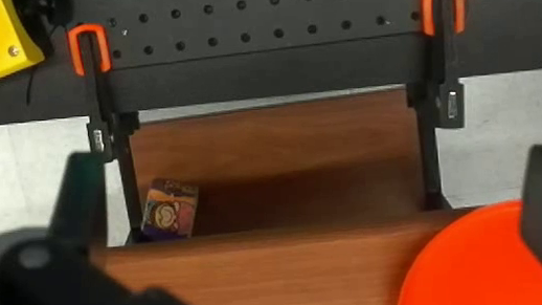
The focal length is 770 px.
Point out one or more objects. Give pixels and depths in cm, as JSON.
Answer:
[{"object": "plate", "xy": [473, 284], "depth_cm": 60.6}]

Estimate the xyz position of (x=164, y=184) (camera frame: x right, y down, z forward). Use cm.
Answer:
(-16.2, 4.9, 115.9)

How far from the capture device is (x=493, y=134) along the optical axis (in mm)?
1333

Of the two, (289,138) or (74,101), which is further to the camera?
(289,138)

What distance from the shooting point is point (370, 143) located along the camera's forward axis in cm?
113.0

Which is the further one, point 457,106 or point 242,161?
point 242,161

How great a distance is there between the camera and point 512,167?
4.417 feet

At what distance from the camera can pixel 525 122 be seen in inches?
52.22

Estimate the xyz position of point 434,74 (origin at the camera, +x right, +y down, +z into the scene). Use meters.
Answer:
(0.121, -0.059, 0.589)

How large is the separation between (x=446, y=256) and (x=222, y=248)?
0.167 metres

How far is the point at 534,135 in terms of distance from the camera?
52.43 inches

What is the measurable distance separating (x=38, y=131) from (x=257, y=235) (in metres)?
0.857

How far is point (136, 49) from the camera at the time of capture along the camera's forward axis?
0.591 meters

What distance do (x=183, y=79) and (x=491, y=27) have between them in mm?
234

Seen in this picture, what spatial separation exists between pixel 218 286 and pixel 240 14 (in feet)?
0.701

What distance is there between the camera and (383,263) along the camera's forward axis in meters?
0.609

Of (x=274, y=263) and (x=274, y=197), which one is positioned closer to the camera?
(x=274, y=263)

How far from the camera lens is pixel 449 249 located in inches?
23.41
